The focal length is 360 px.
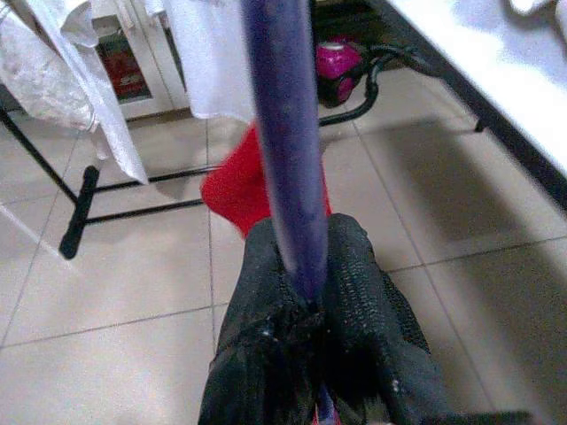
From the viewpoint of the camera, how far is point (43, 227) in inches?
43.37

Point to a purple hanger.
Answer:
[282,133]

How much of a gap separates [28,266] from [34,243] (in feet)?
0.259

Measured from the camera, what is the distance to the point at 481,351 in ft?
2.519

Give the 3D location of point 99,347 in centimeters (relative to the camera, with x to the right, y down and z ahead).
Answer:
(-44.8, 33.8, 84.8)

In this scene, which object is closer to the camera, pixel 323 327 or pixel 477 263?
pixel 323 327

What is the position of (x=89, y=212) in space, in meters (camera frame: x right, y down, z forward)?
(-0.620, 0.021, 1.113)

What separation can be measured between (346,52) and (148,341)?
1.041 metres

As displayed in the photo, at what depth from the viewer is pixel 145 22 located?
42.73 inches

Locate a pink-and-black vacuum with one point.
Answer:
(341, 62)

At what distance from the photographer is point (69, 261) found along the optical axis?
1.003 metres

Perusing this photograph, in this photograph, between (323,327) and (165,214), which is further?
(165,214)

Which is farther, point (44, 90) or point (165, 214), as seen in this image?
point (165, 214)

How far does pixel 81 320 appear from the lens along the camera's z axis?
0.893 metres

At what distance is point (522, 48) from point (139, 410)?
2.903 feet

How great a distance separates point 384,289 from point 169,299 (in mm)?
918

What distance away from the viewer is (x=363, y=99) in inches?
51.30

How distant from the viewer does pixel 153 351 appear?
82.8 centimetres

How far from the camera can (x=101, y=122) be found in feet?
2.461
